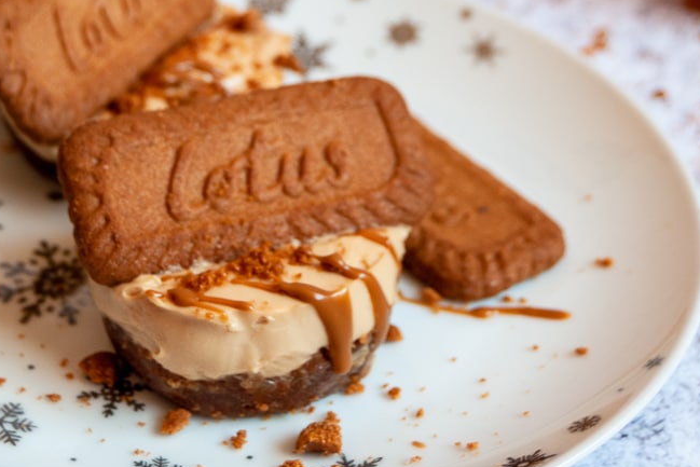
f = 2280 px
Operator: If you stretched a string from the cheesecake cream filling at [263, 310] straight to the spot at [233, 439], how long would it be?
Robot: Roughly 1.1 inches.
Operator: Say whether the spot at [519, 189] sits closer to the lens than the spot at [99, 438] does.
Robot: No.
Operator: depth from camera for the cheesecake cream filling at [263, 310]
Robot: Roughly 16.7 inches.
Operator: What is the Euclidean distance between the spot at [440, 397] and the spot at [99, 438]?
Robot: Roughly 2.6 inches.
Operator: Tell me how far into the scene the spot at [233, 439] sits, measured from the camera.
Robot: Roughly 16.9 inches.
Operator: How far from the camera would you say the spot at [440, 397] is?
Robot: Roughly 17.4 inches.
